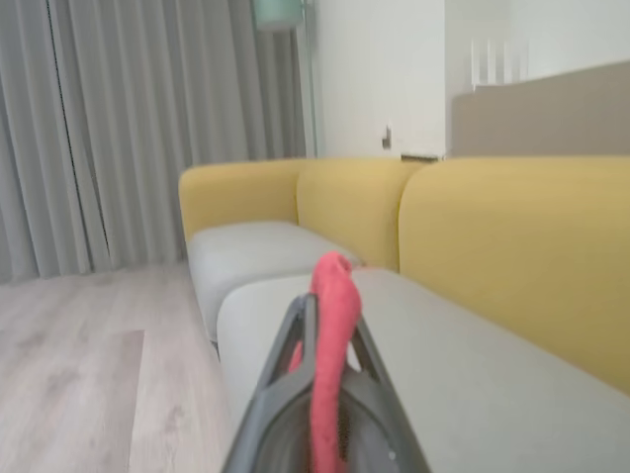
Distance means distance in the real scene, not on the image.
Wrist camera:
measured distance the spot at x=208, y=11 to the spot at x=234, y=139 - 0.82 m
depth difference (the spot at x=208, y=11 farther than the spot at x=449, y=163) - 1.85 m
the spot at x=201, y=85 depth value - 3.29 m
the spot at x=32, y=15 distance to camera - 2.95 m
